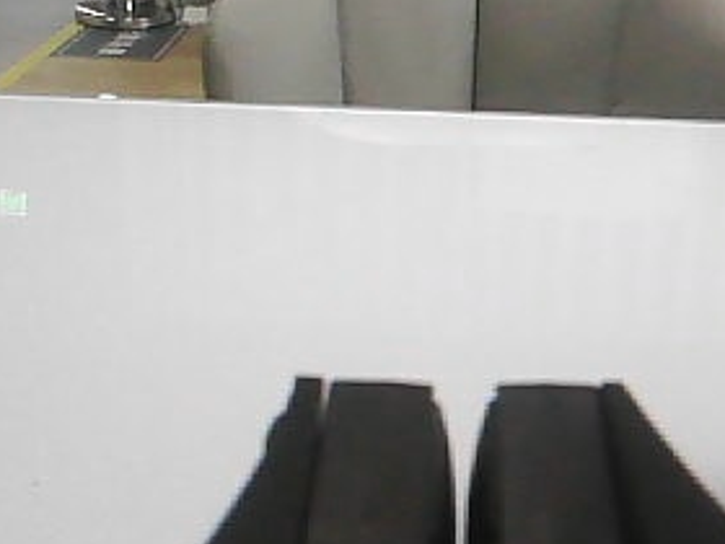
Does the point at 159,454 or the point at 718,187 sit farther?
the point at 718,187

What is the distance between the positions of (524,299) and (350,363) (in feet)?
0.342

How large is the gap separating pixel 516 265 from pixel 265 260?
12.7cm

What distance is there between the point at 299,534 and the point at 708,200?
67.2 cm

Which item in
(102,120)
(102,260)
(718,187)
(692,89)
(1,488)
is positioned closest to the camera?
(1,488)

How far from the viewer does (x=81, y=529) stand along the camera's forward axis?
1.461 feet

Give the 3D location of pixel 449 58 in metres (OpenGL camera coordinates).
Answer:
(0.077, 0.190, -1.123)

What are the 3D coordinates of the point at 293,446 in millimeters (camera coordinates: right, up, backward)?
(-6, -14, -107)

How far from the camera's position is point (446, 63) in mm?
1123

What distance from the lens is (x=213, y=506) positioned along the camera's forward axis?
0.458 meters

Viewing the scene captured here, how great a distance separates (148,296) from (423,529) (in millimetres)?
522

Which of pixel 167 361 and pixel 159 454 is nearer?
pixel 159 454

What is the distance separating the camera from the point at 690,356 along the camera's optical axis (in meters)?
0.560

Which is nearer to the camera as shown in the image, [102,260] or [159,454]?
[159,454]

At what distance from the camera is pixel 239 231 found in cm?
67.8

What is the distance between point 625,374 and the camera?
1.789 feet

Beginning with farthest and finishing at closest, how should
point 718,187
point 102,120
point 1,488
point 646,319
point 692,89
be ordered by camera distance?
point 692,89 > point 102,120 > point 718,187 > point 646,319 > point 1,488

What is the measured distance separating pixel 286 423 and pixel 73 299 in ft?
1.667

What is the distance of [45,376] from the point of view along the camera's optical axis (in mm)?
539

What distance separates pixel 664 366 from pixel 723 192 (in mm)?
229

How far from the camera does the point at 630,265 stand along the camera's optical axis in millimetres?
648

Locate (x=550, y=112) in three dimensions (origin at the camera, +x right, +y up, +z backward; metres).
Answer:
(0.167, 0.141, -1.118)

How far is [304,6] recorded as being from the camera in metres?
1.057
